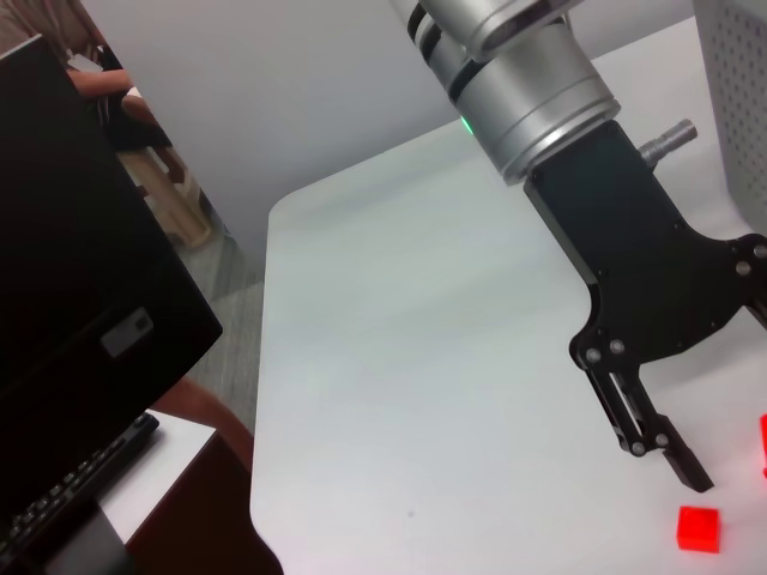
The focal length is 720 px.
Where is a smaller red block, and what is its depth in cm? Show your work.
Pixel: (698, 527)
Edges: (697, 551), (701, 506)
Apparent size = sqrt((701 - 697)**2 + (551 - 506)**2) = 45 px
Actual size ~ 1.8 cm
Depth = focal length * actual size / apparent size = 720 * 1.8 / 45 = 28.8 cm
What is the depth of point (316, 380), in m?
0.49
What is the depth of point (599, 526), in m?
0.33
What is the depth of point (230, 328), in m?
2.04
